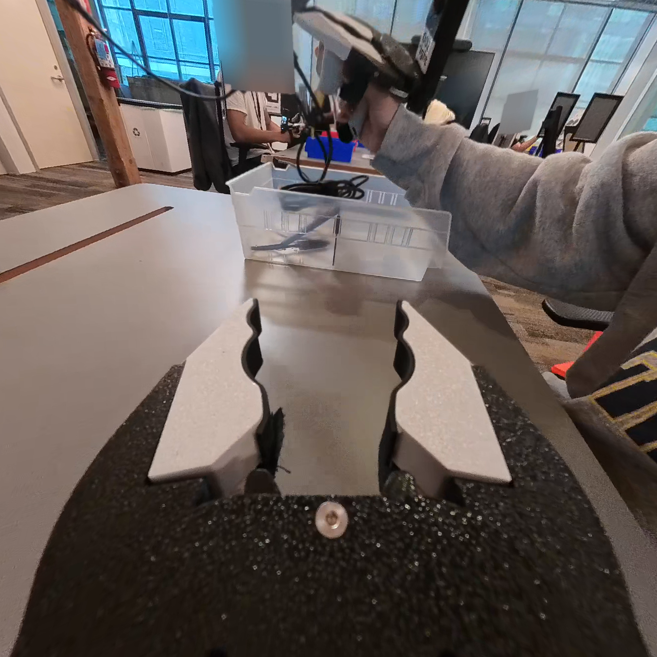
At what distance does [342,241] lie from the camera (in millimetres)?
377

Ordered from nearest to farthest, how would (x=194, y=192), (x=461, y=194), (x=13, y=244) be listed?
(x=461, y=194)
(x=13, y=244)
(x=194, y=192)

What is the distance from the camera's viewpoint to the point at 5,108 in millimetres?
2958

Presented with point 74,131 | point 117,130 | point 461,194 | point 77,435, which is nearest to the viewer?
point 77,435

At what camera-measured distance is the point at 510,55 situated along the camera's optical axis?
15.255ft

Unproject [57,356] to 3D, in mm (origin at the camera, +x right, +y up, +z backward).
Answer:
(-227, -24, -231)

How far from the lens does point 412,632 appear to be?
0.038m

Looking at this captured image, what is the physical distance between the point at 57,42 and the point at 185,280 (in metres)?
5.432

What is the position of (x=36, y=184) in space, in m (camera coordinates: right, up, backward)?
(-3.087, 1.517, -2.914)

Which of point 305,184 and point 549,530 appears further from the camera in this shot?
point 305,184

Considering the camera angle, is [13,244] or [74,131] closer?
[13,244]

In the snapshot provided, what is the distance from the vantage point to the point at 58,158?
3541mm

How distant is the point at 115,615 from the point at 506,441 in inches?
3.15

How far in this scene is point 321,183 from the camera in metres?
0.433

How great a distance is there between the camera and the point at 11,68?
295.0 cm

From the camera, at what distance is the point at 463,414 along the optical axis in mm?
74

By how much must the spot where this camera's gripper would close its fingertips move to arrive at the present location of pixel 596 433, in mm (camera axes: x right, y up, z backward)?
(215, -99, -69)

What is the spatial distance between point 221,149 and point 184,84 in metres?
0.451

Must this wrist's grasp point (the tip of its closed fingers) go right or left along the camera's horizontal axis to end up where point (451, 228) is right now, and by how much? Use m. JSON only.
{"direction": "right", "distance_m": 0.167}

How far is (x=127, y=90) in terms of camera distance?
3997 mm

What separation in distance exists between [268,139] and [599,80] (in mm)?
6342

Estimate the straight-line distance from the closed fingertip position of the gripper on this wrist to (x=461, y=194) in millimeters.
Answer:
302

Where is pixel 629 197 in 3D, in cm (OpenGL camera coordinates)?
(27.4, 11.9, -25.1)

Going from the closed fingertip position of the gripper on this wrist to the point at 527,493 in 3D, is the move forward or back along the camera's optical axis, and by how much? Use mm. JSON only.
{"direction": "back", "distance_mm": 95}

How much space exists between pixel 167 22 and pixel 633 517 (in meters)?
6.783

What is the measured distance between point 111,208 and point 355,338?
559 mm

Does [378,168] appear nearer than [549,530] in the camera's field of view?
No
